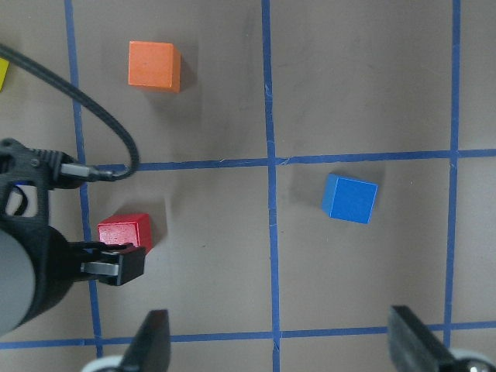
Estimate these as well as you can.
If a laser pointer held at the blue block at pixel (349,199) put its dot on the red block at pixel (121,229), in which direction across the image was it shining, left or right?
a. left
b. right
Answer:
a. left
Someone behind the camera is looking at the blue block at pixel (349,199). Which way should they turn their head to see the red block at pixel (121,229), left or right?
a. left
b. right
Answer:
a. left
